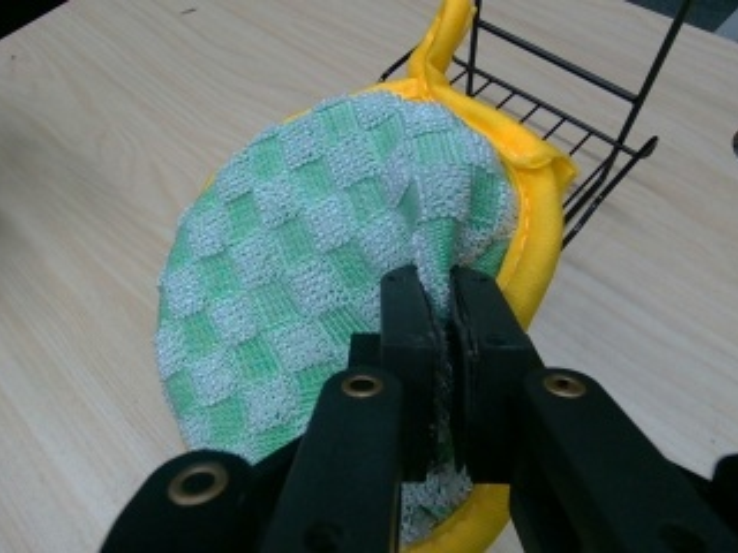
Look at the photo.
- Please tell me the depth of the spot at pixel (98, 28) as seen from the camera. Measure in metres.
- 0.446 m
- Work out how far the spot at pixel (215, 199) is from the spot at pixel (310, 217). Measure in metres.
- 0.042 m
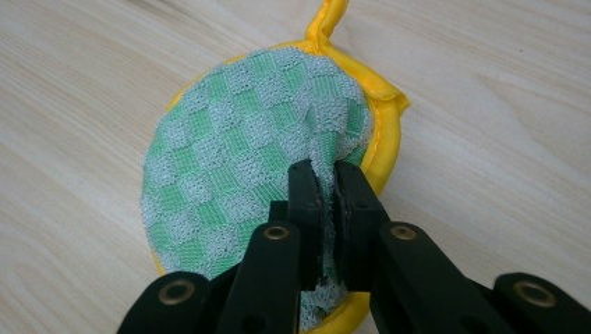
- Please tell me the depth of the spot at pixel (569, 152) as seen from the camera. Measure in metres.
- 0.130 m
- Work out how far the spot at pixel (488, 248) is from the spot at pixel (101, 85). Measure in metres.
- 0.209 m
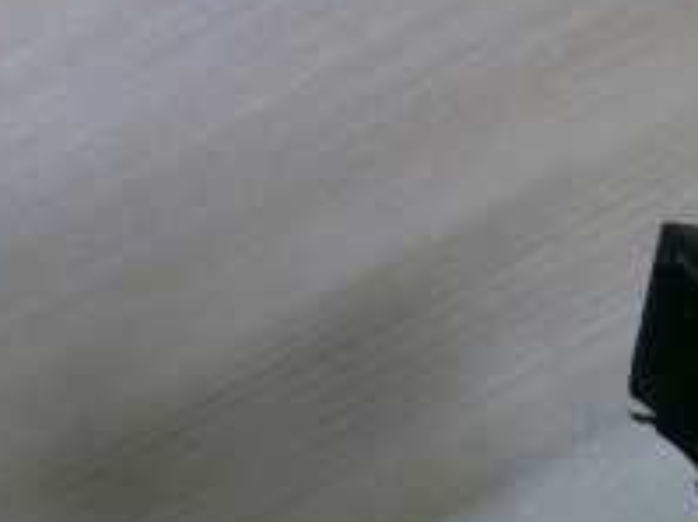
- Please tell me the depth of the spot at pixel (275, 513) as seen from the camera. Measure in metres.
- 0.127 m
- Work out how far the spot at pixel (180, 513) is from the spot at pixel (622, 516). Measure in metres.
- 0.071 m
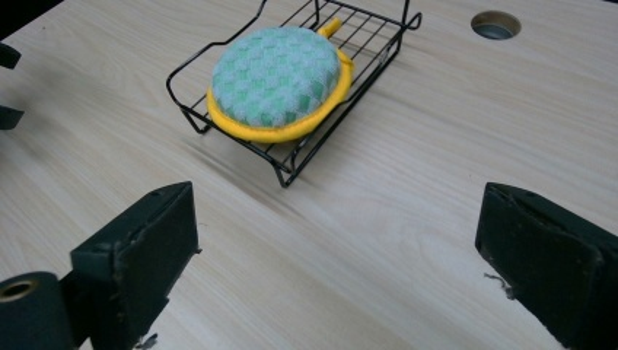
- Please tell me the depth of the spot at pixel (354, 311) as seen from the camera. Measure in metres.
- 0.217 m
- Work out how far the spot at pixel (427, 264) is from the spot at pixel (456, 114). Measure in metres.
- 0.144 m
